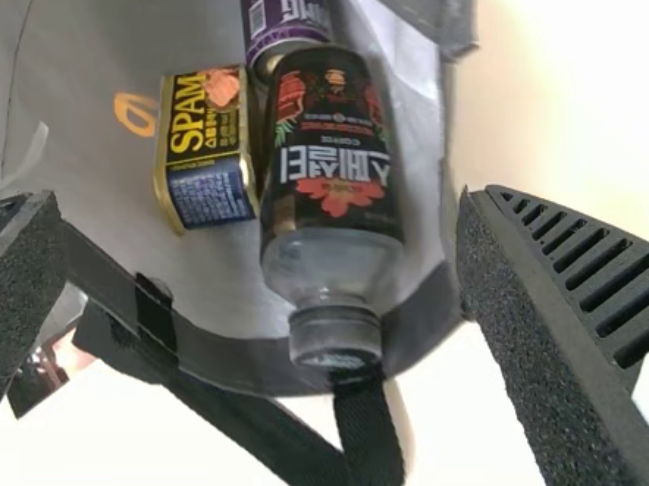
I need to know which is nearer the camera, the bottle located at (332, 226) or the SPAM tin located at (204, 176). The bottle
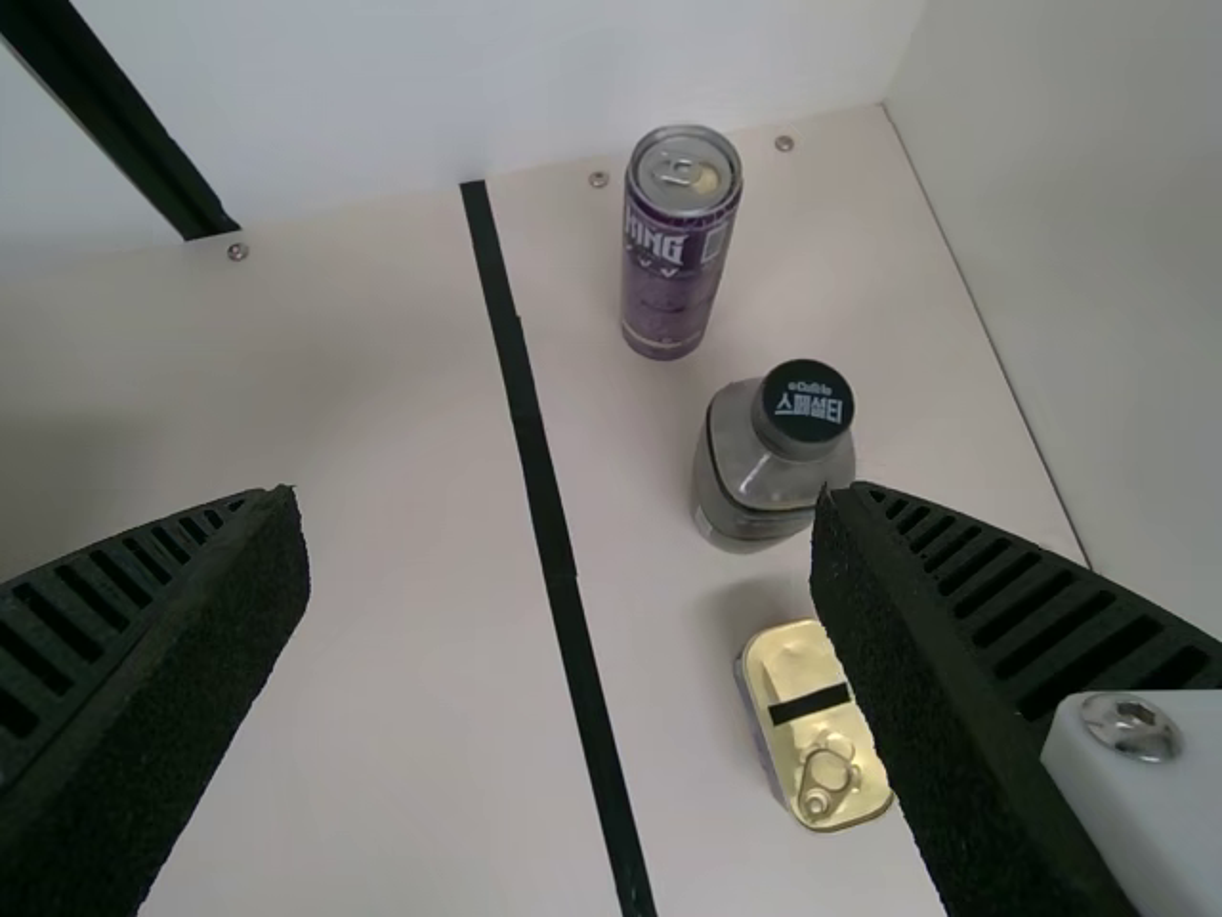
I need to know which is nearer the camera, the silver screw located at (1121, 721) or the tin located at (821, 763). The silver screw
